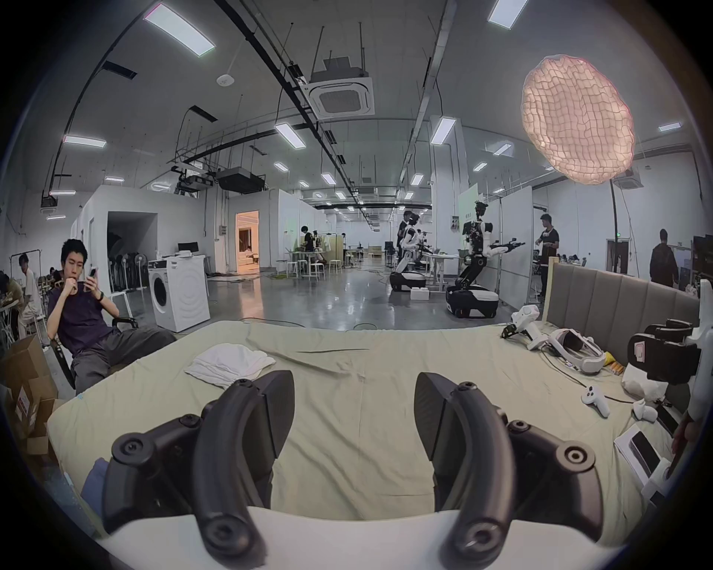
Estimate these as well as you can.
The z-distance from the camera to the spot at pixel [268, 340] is 0.85 meters.
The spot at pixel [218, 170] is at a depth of 5.17 meters.
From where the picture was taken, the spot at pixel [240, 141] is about 3.83 meters away.
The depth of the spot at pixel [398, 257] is 4.39 meters.
